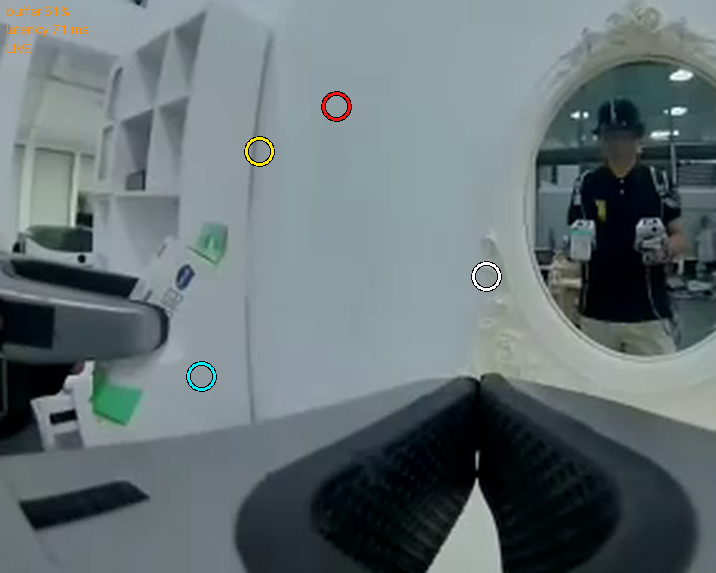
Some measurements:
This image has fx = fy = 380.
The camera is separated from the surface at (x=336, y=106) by 1.025 m.
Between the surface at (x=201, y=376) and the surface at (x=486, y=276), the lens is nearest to the surface at (x=486, y=276).
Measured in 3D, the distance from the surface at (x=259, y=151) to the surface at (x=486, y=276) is 0.932 m.
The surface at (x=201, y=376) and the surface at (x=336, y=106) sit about 0.991 m from each other.
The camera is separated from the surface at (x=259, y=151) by 1.301 m.
